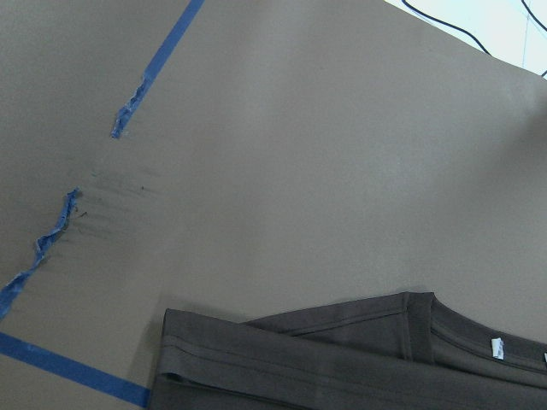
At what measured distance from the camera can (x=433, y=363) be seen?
283 mm

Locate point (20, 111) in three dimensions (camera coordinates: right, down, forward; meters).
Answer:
(-0.174, -0.066, 0.271)

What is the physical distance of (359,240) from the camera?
30.3 centimetres

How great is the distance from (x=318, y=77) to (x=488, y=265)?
0.21m

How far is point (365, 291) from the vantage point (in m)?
0.29

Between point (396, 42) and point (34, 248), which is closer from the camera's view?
point (34, 248)

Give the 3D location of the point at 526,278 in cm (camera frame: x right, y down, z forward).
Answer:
(20.9, 6.0, 32.9)

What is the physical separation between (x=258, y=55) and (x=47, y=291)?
23.8 centimetres

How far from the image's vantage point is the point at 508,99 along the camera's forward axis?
1.298 ft

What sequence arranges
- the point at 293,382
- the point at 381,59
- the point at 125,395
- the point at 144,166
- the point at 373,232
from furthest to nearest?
the point at 381,59 → the point at 373,232 → the point at 144,166 → the point at 293,382 → the point at 125,395

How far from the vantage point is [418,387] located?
272 mm

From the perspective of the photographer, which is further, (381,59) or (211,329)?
(381,59)

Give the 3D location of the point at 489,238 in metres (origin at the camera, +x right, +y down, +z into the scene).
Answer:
(0.181, 0.026, 0.333)

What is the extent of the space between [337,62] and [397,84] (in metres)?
0.06

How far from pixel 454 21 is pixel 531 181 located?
326mm

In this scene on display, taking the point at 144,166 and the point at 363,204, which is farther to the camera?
the point at 363,204

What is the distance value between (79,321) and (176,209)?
0.298ft

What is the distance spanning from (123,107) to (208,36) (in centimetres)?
9.7

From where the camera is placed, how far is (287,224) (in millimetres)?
292

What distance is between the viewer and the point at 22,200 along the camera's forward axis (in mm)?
253

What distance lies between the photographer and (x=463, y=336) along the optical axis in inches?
11.63

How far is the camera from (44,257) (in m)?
0.24

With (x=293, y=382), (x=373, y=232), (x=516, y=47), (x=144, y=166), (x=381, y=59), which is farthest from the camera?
(x=516, y=47)
